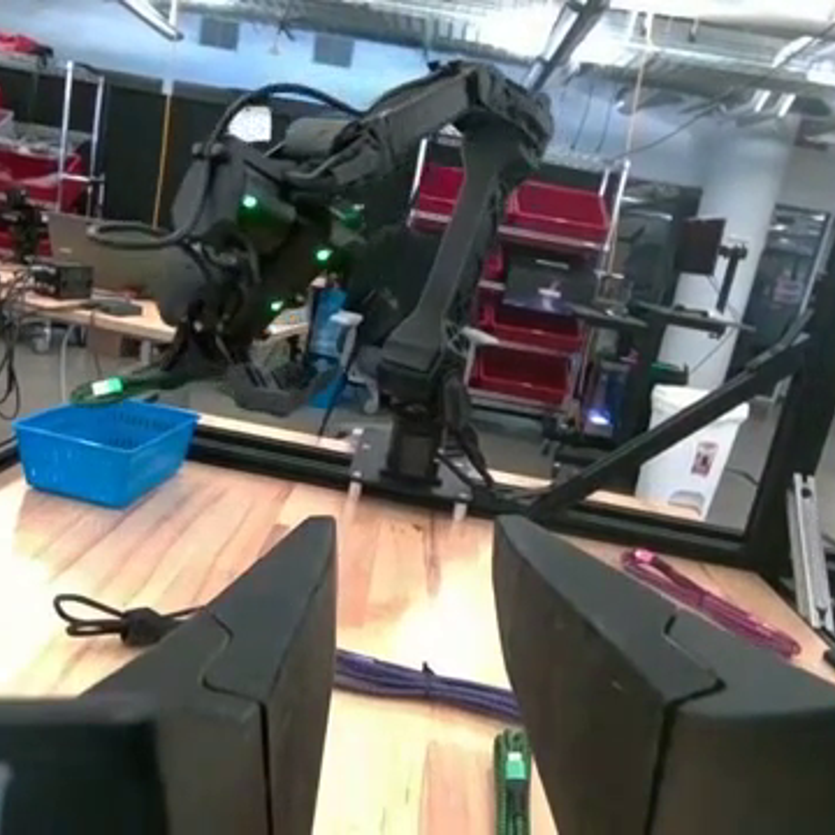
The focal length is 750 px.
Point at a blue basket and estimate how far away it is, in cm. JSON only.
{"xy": [100, 451], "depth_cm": 60.8}
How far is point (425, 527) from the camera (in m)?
0.71
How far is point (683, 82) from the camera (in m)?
4.59
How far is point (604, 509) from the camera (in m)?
0.80
